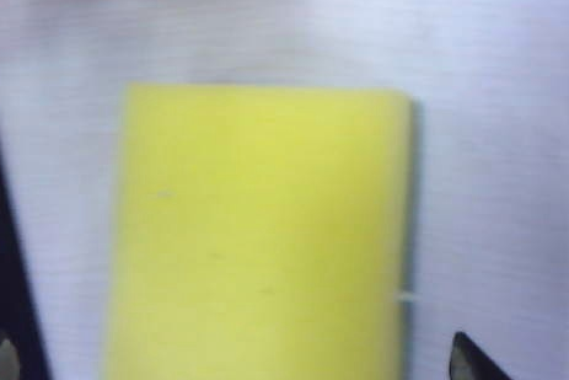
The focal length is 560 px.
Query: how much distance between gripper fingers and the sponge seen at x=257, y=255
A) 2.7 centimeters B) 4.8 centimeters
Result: A
